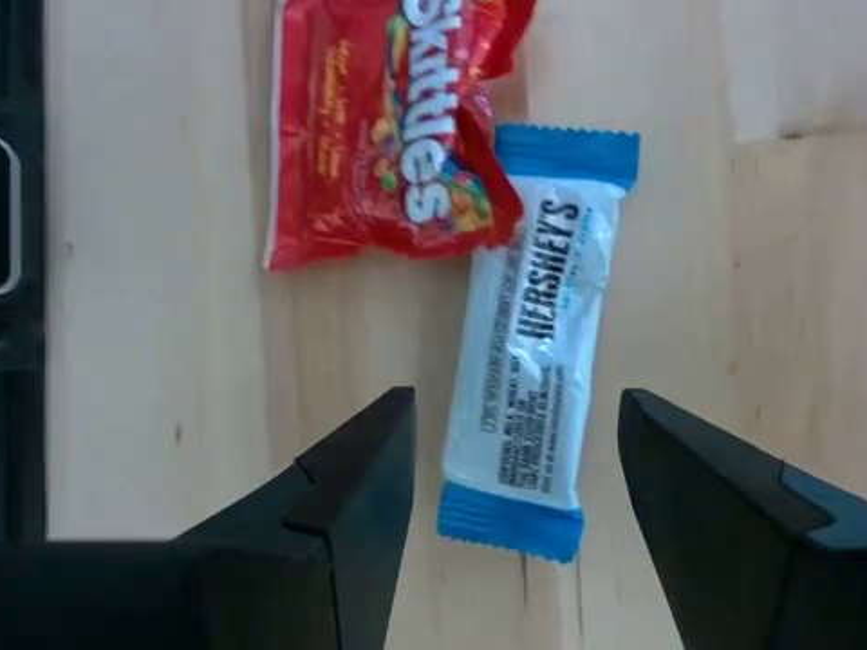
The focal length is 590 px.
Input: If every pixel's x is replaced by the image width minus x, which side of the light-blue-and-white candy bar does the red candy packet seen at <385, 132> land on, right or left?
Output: Right
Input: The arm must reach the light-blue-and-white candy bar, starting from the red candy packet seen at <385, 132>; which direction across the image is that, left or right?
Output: Right
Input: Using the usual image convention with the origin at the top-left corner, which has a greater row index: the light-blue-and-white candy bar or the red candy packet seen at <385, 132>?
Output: The light-blue-and-white candy bar
